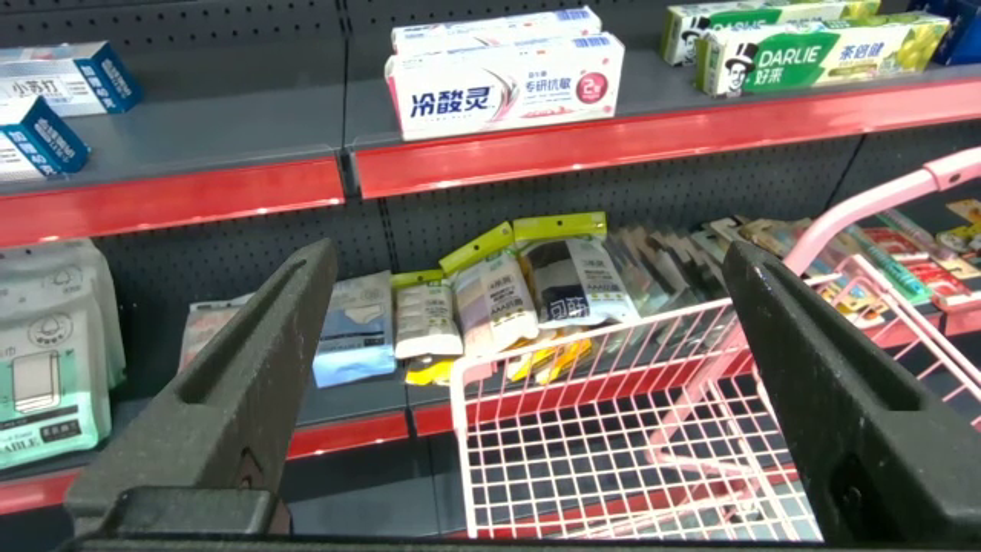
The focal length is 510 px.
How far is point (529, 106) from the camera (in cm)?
42.6
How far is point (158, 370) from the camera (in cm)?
78.2
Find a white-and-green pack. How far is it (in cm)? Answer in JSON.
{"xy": [771, 59], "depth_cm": 46.6}
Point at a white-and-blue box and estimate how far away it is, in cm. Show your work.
Pixel: (42, 147)
Opposite edges: (38, 96), (45, 177)
Span in pixels = √((45 − 38)² + (177 − 96)²) = 81 px
Physical span ≈ 6.0 cm
Distance from the camera = focal length × physical span / span in pixels = 510 × 6.0 / 81 = 37.8 cm
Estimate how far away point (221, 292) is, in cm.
86.8
